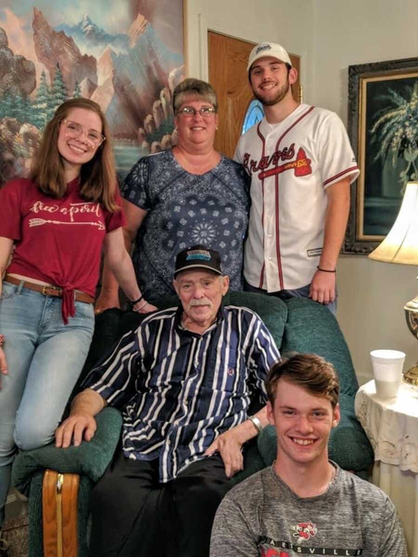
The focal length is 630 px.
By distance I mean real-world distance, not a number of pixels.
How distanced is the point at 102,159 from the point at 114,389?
0.79 metres

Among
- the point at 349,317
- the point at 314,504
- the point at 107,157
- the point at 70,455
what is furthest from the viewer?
the point at 349,317

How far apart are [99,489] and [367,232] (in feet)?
9.03

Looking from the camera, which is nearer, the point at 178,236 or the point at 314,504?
the point at 314,504

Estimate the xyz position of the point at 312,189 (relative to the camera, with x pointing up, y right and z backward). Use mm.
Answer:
(366, 424, -2566)

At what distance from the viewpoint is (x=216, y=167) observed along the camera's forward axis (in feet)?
8.48

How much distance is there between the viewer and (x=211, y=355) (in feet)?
6.80

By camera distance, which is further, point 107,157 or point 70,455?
point 107,157

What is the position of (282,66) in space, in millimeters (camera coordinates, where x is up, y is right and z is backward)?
(863, 298, -2549)

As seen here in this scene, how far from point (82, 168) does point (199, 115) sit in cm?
57

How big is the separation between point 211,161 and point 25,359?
44.4 inches

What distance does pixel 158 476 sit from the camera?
188cm

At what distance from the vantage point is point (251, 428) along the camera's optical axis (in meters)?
1.93

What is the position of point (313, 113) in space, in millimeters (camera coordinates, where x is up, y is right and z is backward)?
(684, 431, -2588)

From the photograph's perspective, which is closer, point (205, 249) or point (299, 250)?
point (205, 249)

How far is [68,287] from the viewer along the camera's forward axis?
81.6 inches

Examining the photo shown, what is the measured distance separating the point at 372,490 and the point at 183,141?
5.16 ft

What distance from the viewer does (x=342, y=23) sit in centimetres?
400

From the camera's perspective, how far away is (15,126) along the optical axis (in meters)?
2.35

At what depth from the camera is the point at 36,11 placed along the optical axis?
7.91 feet

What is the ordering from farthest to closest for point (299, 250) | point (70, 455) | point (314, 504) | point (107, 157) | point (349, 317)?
1. point (349, 317)
2. point (299, 250)
3. point (107, 157)
4. point (70, 455)
5. point (314, 504)

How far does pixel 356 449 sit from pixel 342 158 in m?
1.20

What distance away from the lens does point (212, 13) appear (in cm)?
326
